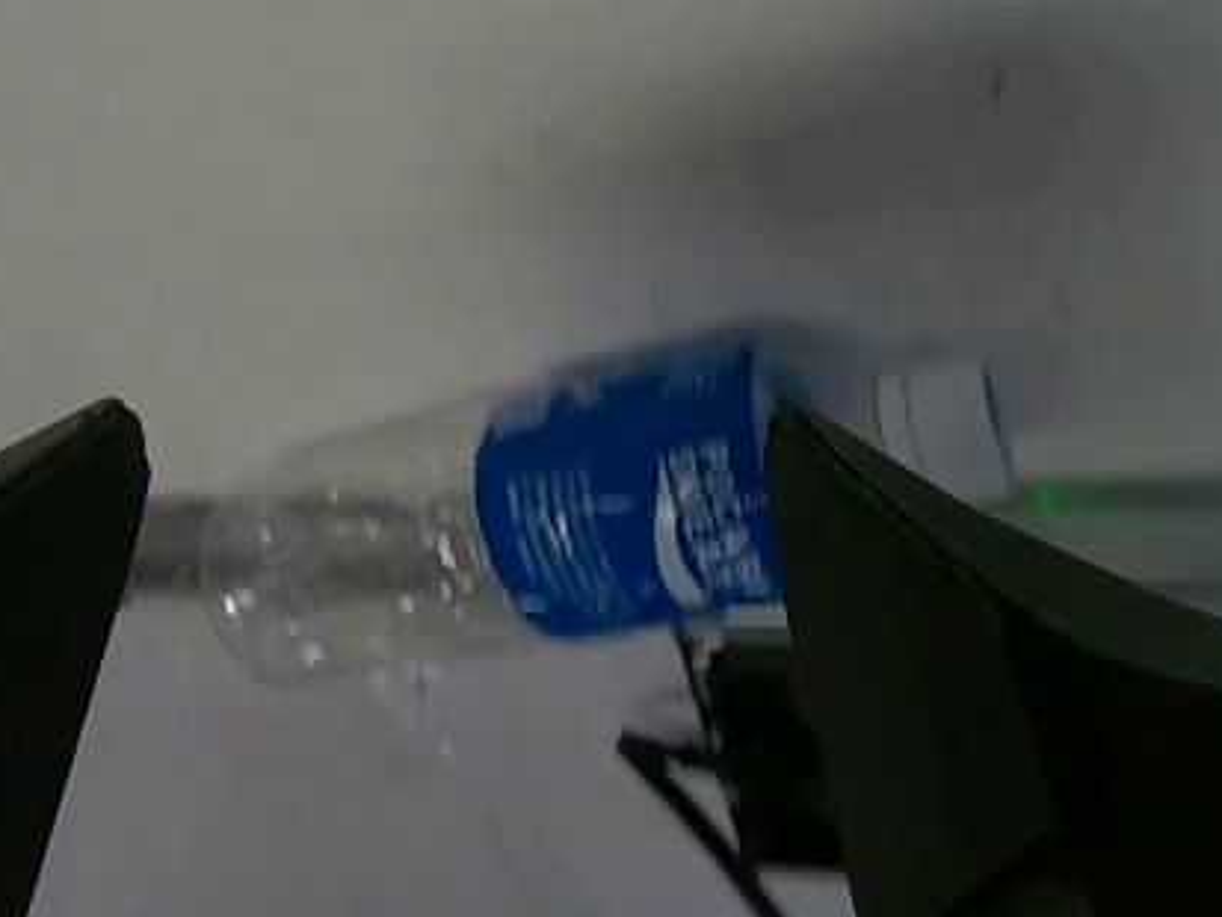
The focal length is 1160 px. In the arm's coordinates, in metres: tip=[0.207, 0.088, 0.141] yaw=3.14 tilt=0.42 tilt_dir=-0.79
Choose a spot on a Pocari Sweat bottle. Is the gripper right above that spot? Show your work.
Pocari Sweat bottle: pixel (584, 501)
Going straight down, the gripper lands at: (657, 51)
Offset right in the image ≈ 0.002 m
Offset up in the image ≈ -0.082 m
Image right, in the arm's axes = (cos(yaw), sin(yaw)) = (cos(3.14), sin(3.14)) = (-1.000, 0.002)
Image up, in the arm's axes = (-sin(yaw), cos(yaw)) = (-0.002, -1.000)
Move = offset right · image right + offset up · image up = 0.002 · (-1.000, 0.002) + (-0.082) · (-0.002, -1.000) = (-0.002, 0.082) m
Target = tip + move = (0.207, 0.088) + (-0.002, 0.082) = (0.205, 0.170) m
Length of the move = √((-0.002)² + 0.082²) = 0.082 m
Lined up (within 0.02 m)? 0.082 ≥ 0.02, so no
